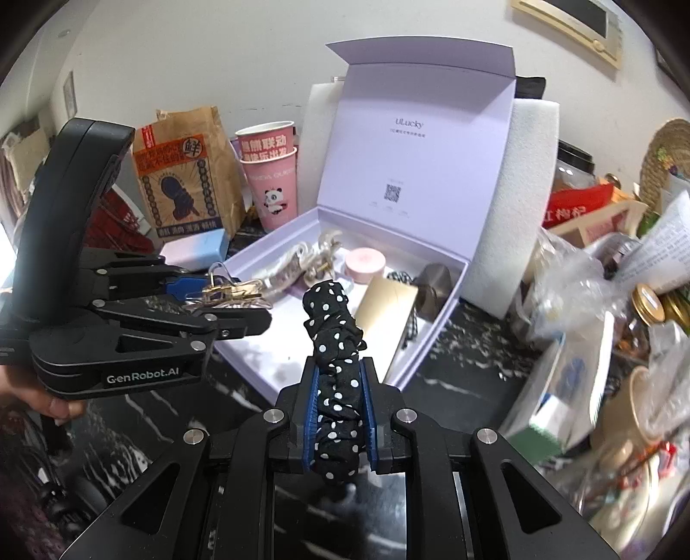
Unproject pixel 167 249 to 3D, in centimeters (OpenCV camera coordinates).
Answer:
(-28.2, -7.3, 36.5)

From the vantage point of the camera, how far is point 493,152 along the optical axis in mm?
211

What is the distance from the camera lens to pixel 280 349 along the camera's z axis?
0.863 feet

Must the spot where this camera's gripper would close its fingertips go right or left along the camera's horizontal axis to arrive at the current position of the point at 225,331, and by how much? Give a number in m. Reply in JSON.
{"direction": "left", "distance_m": 0.065}

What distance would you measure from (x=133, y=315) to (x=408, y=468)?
12.7cm

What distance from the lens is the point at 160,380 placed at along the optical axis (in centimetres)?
8.8

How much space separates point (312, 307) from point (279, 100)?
61.2 centimetres

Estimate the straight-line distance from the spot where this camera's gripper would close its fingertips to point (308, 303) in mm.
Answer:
36

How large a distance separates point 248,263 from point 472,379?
0.283 metres

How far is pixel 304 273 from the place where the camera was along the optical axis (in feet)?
1.020

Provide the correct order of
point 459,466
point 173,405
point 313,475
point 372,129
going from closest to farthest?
1. point 459,466
2. point 313,475
3. point 173,405
4. point 372,129

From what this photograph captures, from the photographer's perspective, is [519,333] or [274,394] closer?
[274,394]

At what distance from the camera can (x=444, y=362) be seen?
0.808 ft

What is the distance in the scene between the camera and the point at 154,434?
19.0 cm

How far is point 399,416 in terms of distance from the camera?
0.246ft

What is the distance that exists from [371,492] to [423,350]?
5.15 inches

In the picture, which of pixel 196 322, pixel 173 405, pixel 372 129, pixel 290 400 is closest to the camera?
pixel 290 400

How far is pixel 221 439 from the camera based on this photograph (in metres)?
0.067

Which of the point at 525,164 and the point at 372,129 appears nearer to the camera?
the point at 525,164

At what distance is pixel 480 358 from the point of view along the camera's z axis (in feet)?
0.805

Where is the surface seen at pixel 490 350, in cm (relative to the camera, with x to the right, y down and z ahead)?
(16.3, 6.1, 25.0)

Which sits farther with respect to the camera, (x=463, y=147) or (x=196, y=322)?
(x=463, y=147)

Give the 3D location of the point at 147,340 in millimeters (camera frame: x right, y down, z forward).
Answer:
(-81, 19, 89)

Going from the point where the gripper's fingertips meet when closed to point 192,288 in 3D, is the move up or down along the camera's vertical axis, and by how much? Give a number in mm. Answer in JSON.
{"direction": "up", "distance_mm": 40}

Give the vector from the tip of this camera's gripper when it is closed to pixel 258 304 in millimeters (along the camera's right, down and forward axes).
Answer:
(-56, -29, 44)

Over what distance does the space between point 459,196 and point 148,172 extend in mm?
454

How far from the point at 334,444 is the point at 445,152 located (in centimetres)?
28.6
